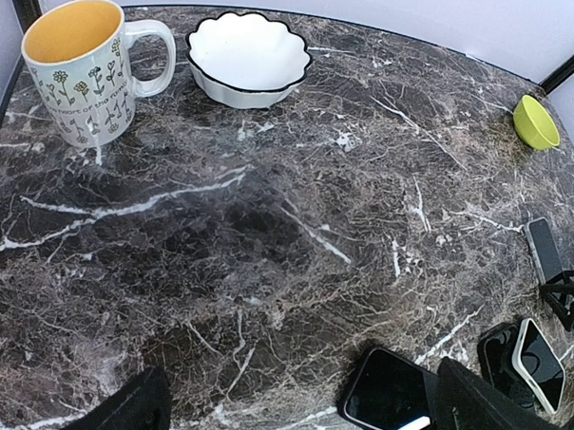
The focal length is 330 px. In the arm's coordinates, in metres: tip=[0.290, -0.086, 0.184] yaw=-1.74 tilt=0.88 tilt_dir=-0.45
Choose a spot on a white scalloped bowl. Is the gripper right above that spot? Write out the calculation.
White scalloped bowl: at (248, 61)
Spot straight below the gripper: (236, 364)
Gap right in the picture ≈ -0.010 m (as if seen from straight overhead; perspective puts the point's pixel right of the landing spot)
Gap up in the picture ≈ 0.325 m
Picture right, in the arm's axes = (cos(yaw), sin(yaw)) = (cos(-1.74), sin(-1.74)) = (-0.168, -0.986)
Picture up, in the arm's axes = (-sin(yaw), cos(yaw)) = (0.986, -0.168)
Move = gap right × picture right + gap up × picture up = -0.010 × (-0.168, -0.986) + 0.325 × (0.986, -0.168) = (0.322, -0.045) m
Target = tip + move = (0.290, -0.086) + (0.322, -0.045) = (0.612, -0.131) m
Length of the move = √(0.322² + (-0.045)²) = 0.325 m
Lined up (within 0.02 m)? 0.325 ≥ 0.02, so no
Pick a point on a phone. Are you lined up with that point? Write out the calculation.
Phone: at (535, 361)
Spot straight below the gripper: (236, 364)
Gap right in the picture ≈ 0.360 m
Gap up in the picture ≈ -0.037 m
Picture right, in the arm's axes = (cos(yaw), sin(yaw)) = (cos(-1.74), sin(-1.74)) = (-0.168, -0.986)
Picture up, in the arm's axes = (-sin(yaw), cos(yaw)) = (0.986, -0.168)
Move = gap right × picture right + gap up × picture up = 0.360 × (-0.168, -0.986) + (-0.037) × (0.986, -0.168) = (-0.097, -0.349) m
Target = tip + move = (0.290, -0.086) + (-0.097, -0.349) = (0.193, -0.435) m
Length of the move = √((-0.097)² + (-0.349)²) = 0.362 m
Lined up (within 0.02 m)? 0.362 ≥ 0.02, so no
